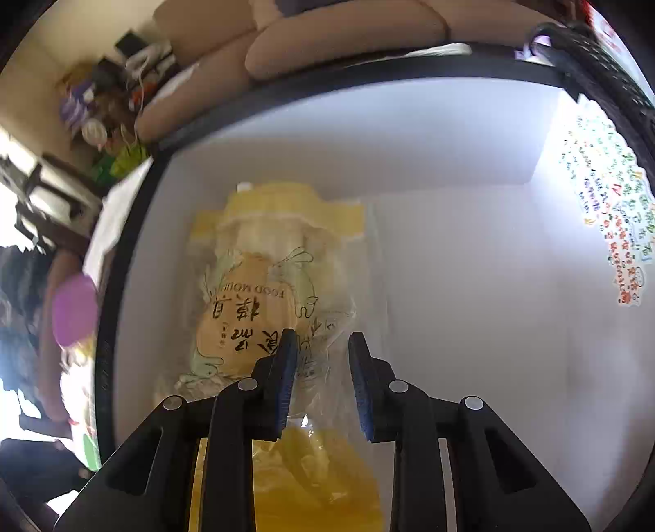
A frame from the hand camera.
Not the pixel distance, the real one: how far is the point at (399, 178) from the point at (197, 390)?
7.4 in
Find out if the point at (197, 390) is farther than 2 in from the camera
Yep
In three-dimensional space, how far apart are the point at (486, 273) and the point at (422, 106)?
4.6 in
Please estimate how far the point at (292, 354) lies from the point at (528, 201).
8.1 in
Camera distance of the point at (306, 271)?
5.1 in
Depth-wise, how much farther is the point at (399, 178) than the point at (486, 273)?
0.9 in
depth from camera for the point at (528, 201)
5.8 in
